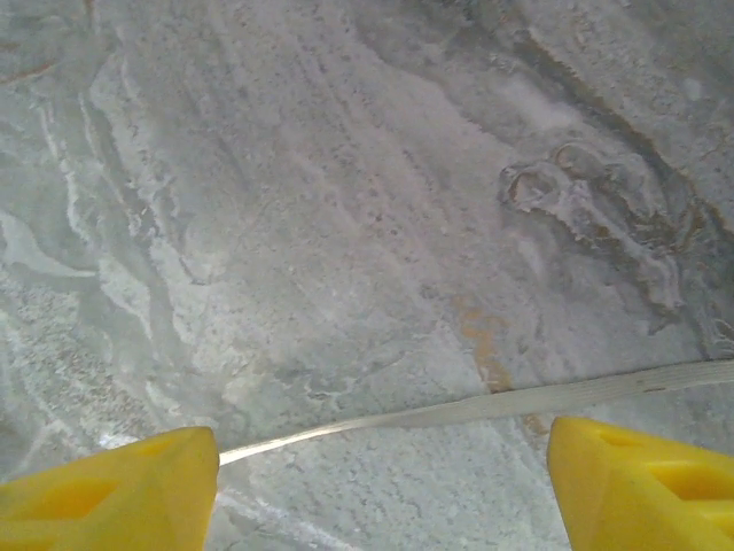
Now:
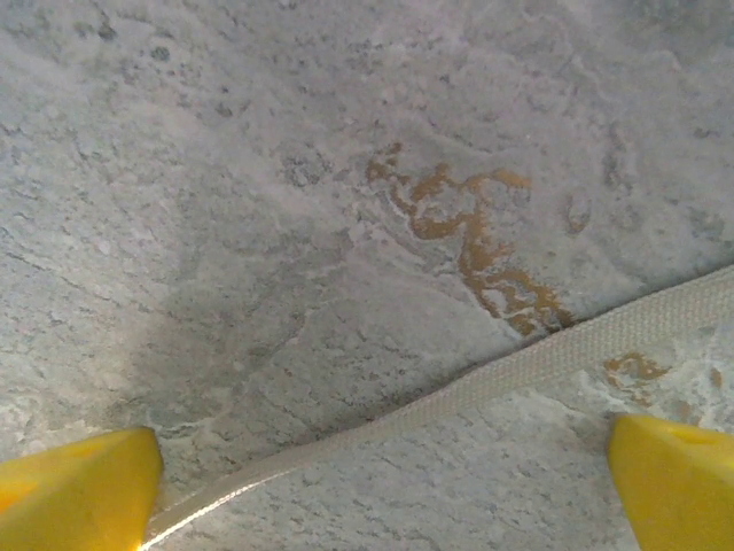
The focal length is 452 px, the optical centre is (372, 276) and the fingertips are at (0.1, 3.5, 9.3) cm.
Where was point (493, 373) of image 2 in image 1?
[478, 400]
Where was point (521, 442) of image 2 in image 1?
[478, 453]
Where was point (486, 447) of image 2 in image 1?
[462, 451]
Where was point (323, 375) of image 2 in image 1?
[402, 386]
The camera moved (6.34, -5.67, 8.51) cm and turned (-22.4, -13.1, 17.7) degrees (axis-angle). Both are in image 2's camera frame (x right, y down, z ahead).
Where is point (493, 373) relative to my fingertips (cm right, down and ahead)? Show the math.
In image 1: (478, 400)
Lens distortion: small
Without the rotation = (478, 400) rotated by (22.4, 13.1, -17.7) degrees = (600, 167)
Parallax in y = 167 - 373 = -206 px
Pixels from centre = 167 - 276 = -109 px
Depth = (focal length * move down - pixels from centre * move ahead) / parallax = (452 * (-5.67) - (-109) * 8.51) / (-206) = (-2562.84 - (-927.59)) / (-206) = -1635.25 / (-206) = 7.9 cm
Right of the camera = (x - centre x) * depth / focal length = (493 - 372) * 7.9 / 452 = 2.1 cm
Down from the camera = (y - centre y) * depth / focal length = (373 - 276) * 7.9 / 452 = 1.7 cm
From the fingertips = (right, down, depth) - fingertips = (2.1, 1.7, 7.9) - (0.1, 3.5, 9.3) = (2.0, -1.8, -1.4) cm
Is that point where the fingertips would close? no
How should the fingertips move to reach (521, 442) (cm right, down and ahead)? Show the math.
In image 1: (478, 453)
Lens distortion: small
Without the rotation = (478, 453) rotated by (22.4, 13.1, -17.7) degrees = (609, 220)
Parallax in y = 220 - 442 = -222 px
Pixels from centre = 220 - 276 = -56 px
Depth = (focal length * move down - pixels from centre * move ahead) / parallax = (452 * (-5.67) - (-56) * 8.51) / (-222) = (-2562.84 - (-476.56)) / (-222) = -2086.28 / (-222) = 9.4 cm
Right of the camera = (x - centre x) * depth / focal length = (521 - 372) * 9.4 / 452 = 3.1 cm
Down from the camera = (y - centre y) * depth / focal length = (442 - 276) * 9.4 / 452 = 3.5 cm
From the fingertips = (right, down, depth) - fingertips = (3.1, 3.5, 9.4) - (0.1, 3.5, 9.3) = (3.0, 0.0, 0.1) cm
Is that point where the fingertips would close? maybe
